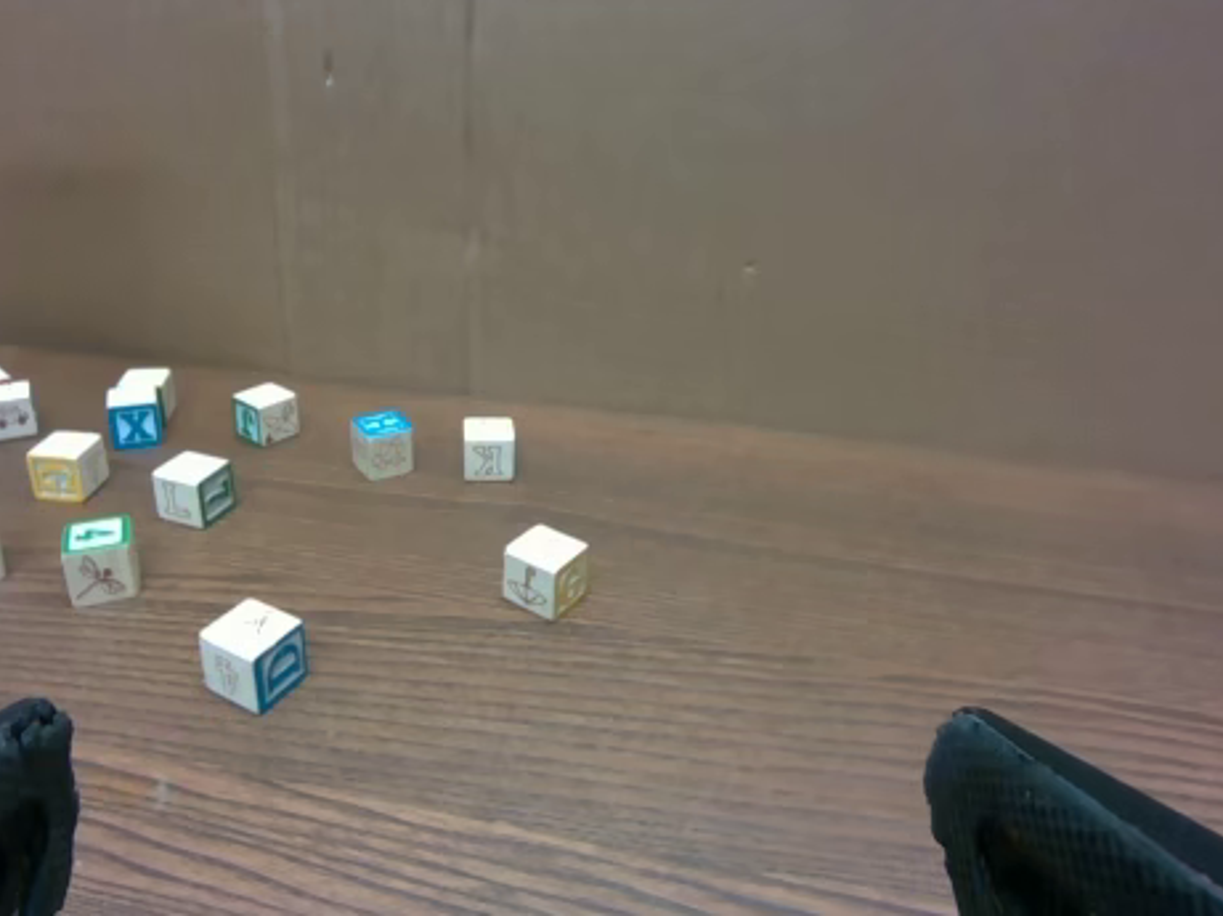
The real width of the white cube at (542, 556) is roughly 39 millimetres.
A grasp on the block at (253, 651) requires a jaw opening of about 44 millimetres.
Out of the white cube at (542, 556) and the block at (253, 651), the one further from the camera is the white cube.
